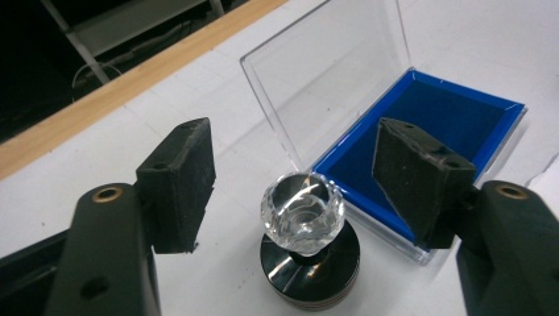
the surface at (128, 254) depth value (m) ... 0.055
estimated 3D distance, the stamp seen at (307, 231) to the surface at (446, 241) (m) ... 0.047
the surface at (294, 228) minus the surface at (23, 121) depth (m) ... -1.263
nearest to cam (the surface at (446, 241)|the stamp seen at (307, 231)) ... surface at (446, 241)
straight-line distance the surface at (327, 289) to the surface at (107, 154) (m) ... 0.224
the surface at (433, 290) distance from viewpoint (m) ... 0.148
